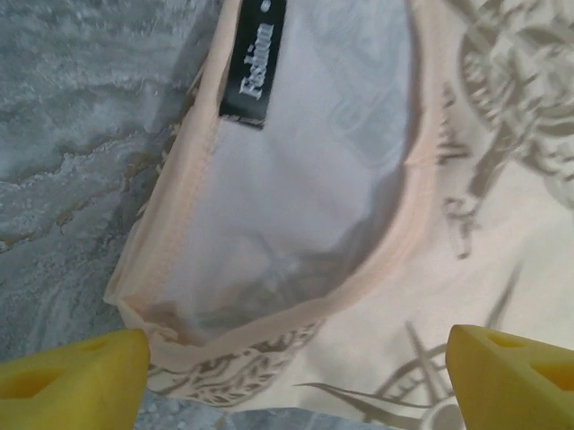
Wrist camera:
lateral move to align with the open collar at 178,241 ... 4.1 centimetres left
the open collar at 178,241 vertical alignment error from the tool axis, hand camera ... 1.1 centimetres up
